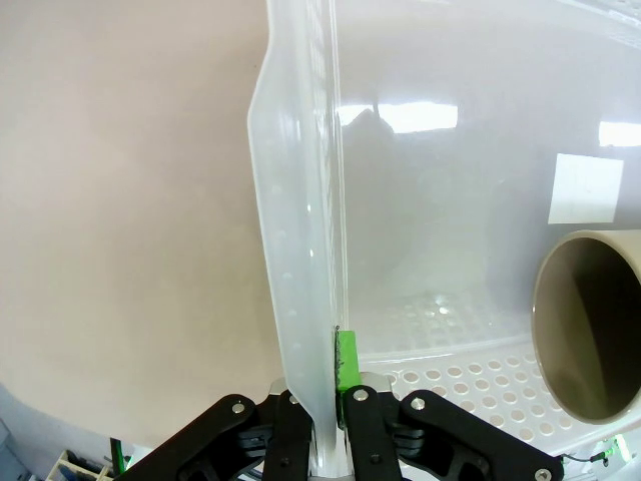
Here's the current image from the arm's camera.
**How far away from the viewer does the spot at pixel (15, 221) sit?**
20.5 centimetres

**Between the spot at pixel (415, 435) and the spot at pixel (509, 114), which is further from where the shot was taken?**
The spot at pixel (509, 114)

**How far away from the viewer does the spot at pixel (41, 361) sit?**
26.9 centimetres

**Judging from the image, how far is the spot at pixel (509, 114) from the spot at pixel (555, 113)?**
2.9 centimetres

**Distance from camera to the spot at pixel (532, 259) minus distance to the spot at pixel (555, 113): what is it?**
4.0 centimetres

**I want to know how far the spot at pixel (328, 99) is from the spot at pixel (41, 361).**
35.0 centimetres

